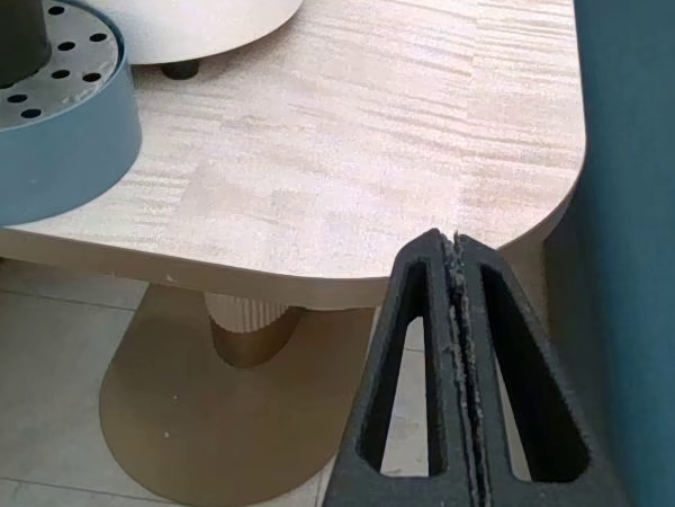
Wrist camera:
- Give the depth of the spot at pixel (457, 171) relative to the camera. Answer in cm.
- 36.5 centimetres.
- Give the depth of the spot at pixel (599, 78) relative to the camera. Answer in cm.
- 103.5 centimetres.
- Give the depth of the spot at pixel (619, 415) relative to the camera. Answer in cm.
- 66.5 centimetres.
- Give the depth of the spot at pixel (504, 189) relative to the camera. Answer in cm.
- 35.7 centimetres.
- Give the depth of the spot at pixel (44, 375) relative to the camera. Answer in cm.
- 109.7 centimetres.
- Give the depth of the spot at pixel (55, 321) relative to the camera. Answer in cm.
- 116.9 centimetres.
